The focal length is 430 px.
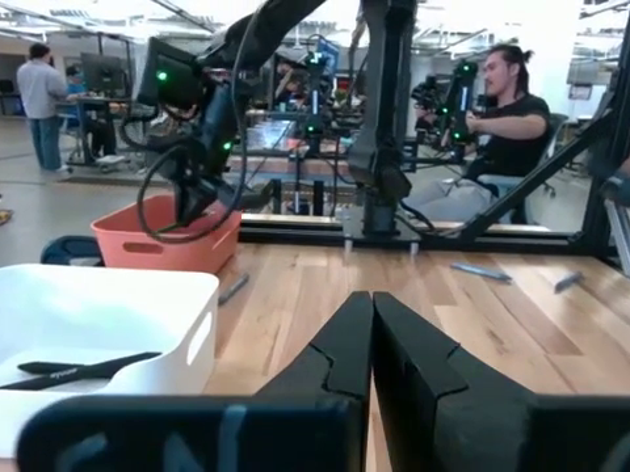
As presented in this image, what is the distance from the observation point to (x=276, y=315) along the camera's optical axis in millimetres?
483

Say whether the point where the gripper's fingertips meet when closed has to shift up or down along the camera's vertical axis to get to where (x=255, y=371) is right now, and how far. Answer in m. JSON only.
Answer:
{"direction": "down", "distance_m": 0.102}

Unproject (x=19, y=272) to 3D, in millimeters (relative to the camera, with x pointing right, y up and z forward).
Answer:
(-256, -32, 380)

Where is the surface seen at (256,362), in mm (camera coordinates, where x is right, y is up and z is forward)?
(-53, -117, 396)

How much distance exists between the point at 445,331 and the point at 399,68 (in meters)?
0.376

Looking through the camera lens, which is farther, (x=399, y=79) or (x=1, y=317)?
(x=399, y=79)

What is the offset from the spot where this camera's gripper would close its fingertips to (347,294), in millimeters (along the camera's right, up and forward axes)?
(25, -54, 431)

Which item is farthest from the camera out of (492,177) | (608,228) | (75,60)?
(75,60)

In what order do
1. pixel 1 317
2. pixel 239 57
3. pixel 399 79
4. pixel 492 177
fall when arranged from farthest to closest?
pixel 492 177
pixel 399 79
pixel 239 57
pixel 1 317

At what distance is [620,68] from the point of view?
611 millimetres

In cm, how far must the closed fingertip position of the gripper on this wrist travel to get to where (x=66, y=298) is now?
36.6

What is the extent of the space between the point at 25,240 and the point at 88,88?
2200 millimetres

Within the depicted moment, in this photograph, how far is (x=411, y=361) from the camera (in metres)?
0.069

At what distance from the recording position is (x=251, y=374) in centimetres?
37.9

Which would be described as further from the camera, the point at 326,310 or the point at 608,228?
the point at 608,228

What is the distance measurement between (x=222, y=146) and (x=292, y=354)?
260mm

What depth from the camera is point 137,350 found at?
0.389m

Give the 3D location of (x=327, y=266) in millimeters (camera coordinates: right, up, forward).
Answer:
(19, -46, 629)

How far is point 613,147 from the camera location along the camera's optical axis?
2.085 ft

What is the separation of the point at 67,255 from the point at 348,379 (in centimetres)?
60.7

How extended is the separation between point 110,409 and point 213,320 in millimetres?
340

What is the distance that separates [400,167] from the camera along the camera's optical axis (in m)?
0.671

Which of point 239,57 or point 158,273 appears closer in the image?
point 158,273

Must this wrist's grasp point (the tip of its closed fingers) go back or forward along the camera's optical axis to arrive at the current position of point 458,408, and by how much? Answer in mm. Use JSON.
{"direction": "back", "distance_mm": 56}

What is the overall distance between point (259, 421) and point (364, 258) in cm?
63.3

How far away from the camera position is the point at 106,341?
39.0 cm

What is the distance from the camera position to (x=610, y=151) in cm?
63.9
